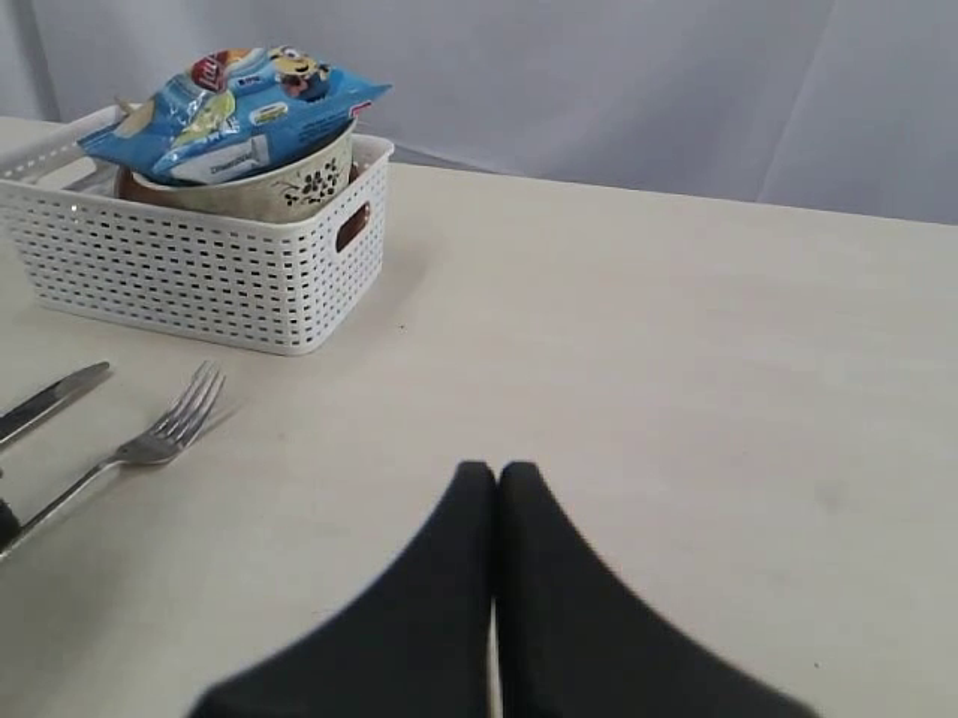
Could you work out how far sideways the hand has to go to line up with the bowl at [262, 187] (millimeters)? Left 110 millimeters.
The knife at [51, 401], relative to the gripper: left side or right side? Left.
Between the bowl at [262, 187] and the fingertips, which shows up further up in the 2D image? The bowl at [262, 187].
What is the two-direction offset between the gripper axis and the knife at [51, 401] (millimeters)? Left 229 millimeters, then down 105 millimeters.
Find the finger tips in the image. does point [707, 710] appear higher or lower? Lower.
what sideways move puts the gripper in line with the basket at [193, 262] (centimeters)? Left 15.6 centimeters.
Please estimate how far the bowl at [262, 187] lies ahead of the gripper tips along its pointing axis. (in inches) 11.4 inches.
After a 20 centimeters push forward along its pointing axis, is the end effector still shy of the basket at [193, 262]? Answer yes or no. Yes.
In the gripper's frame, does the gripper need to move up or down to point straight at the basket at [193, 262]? Down.
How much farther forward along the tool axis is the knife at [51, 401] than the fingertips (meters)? 0.266 meters.
